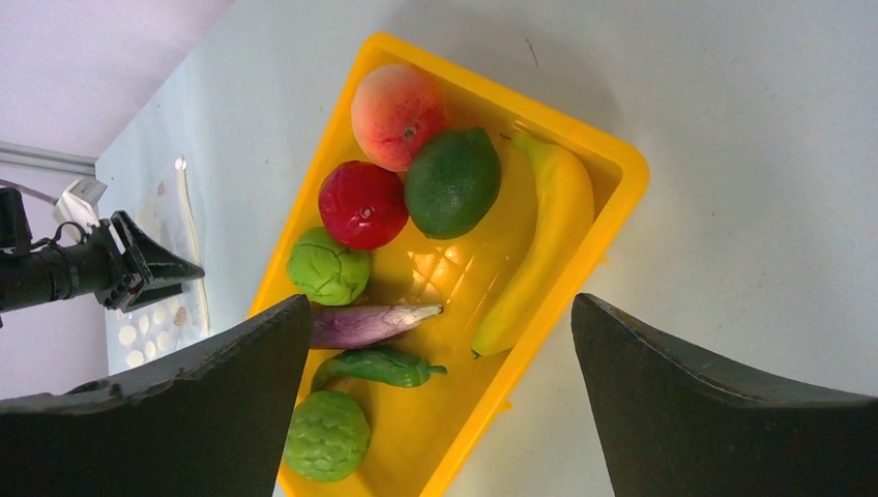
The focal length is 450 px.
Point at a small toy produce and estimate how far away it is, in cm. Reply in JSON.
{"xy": [360, 201], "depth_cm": 33.7}
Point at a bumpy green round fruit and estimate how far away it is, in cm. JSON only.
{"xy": [327, 268], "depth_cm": 36.5}
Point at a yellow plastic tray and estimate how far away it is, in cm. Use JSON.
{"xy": [428, 419], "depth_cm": 36.9}
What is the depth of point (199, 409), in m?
0.081
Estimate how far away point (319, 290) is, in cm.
37.0
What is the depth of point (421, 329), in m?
0.376
